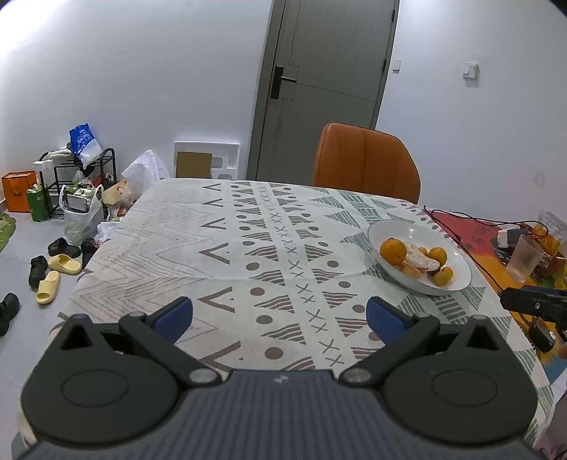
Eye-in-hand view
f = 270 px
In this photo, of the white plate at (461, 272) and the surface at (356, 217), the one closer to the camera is the white plate at (461, 272).
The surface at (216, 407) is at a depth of 47 millimeters.
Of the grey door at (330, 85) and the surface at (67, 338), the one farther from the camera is the grey door at (330, 85).
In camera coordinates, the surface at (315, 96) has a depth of 1608 millimeters.
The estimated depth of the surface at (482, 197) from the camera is 891 millimeters.
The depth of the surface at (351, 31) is 1368 millimeters.
